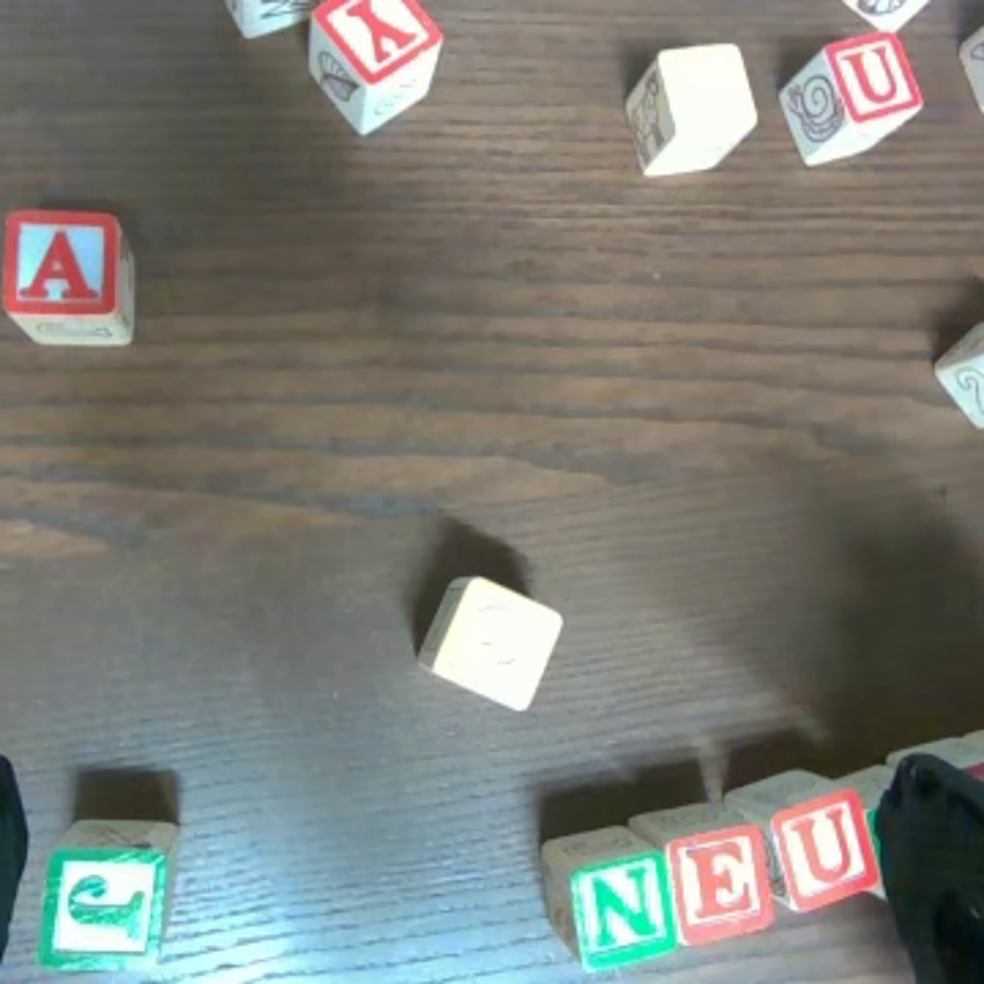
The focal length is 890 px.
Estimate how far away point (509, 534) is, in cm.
29.1
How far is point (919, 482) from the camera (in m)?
0.320
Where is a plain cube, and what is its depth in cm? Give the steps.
Location: (690, 105)
Edges: (632, 122), (750, 95)
Span in pixels = √((750 − 632)² + (122 − 95)²) = 121 px
Actual span ≈ 3.9 cm
Depth = focal length × actual span ÷ span in pixels = 890 × 3.9 ÷ 121 = 28.7 cm
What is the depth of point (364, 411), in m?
0.287
